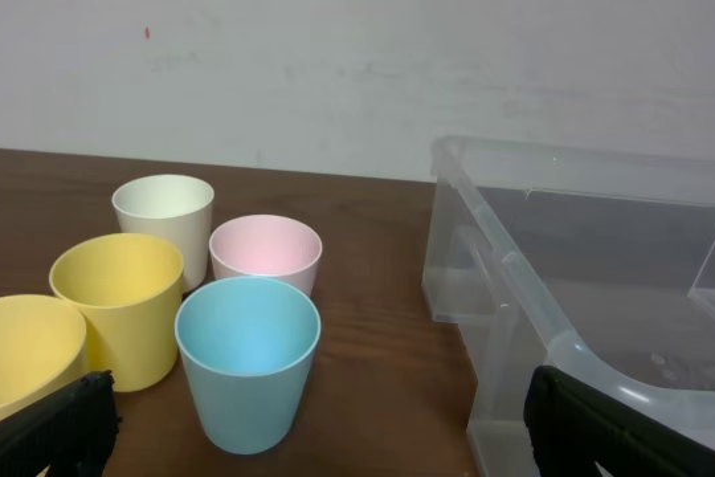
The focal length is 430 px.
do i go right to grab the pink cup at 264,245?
nope
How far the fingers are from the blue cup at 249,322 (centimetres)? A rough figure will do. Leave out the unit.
19
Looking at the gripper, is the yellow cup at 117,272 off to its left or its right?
left
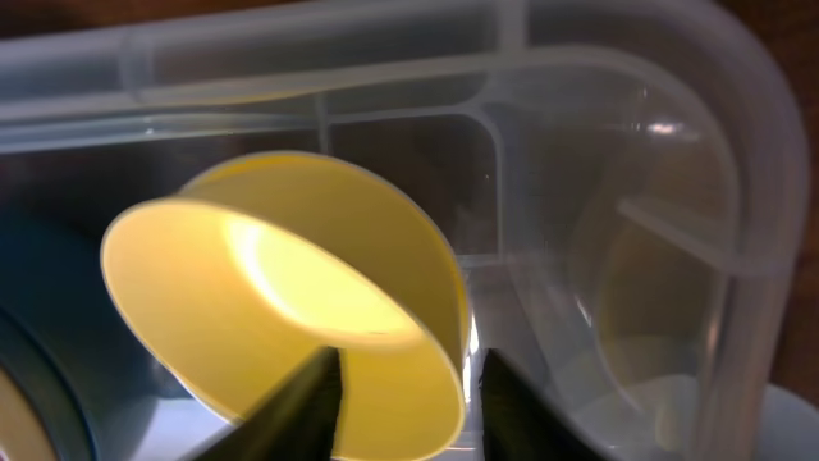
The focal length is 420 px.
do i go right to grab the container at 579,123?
yep
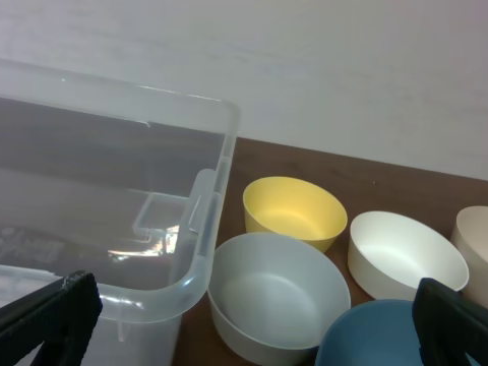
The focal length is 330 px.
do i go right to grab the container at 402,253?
yep
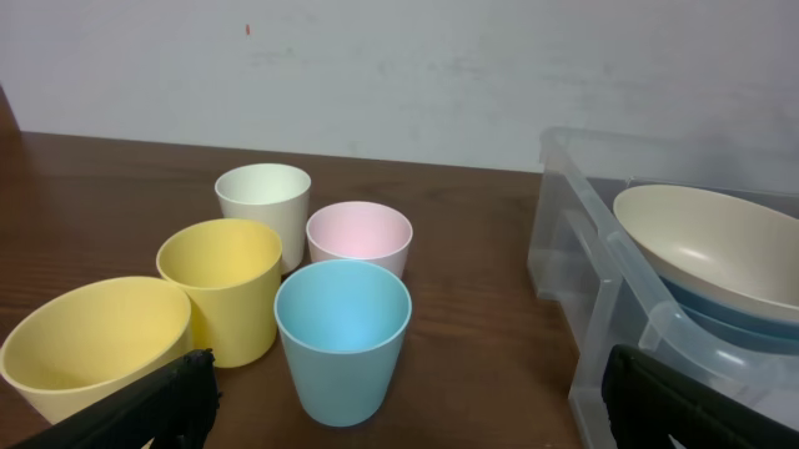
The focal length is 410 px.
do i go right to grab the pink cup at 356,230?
nope
